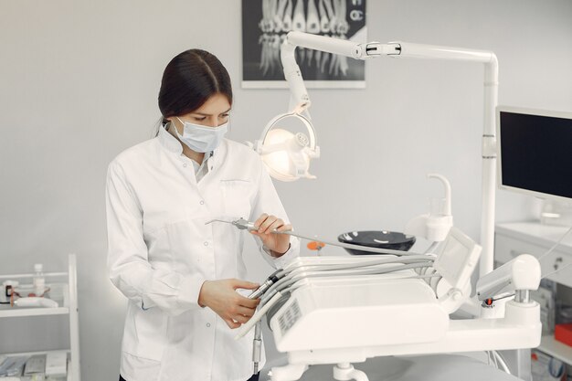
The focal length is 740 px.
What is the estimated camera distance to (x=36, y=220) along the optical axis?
2.53 metres

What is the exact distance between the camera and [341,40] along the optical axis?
1679 millimetres

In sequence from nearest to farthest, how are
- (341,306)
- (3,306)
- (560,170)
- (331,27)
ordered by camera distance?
(341,306)
(560,170)
(3,306)
(331,27)

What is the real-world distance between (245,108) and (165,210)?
116 centimetres

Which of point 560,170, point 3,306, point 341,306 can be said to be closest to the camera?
point 341,306

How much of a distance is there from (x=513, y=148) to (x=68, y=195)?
1.54m

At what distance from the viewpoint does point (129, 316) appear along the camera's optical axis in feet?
5.36

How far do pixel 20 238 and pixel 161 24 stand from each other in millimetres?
880

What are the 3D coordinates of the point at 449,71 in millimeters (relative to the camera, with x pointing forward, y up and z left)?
(2957, 477, -655)

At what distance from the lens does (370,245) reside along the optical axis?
2146 mm

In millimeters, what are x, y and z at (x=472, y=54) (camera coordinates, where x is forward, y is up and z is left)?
(1713, 317, -435)

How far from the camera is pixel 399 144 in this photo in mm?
2924

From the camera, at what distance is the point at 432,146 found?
2.97 m

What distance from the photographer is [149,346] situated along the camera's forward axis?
160 centimetres

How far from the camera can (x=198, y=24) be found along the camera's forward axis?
8.55 feet

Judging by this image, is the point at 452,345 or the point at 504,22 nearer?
the point at 452,345

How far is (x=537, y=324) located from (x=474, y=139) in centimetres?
199

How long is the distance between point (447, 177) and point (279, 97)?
0.80 m

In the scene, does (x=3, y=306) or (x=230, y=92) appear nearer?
(x=230, y=92)

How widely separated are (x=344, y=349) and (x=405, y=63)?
79.0 inches

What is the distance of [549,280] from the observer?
9.89ft

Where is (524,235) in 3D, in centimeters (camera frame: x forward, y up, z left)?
(292, -18, -94)

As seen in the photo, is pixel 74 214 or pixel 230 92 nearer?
pixel 230 92
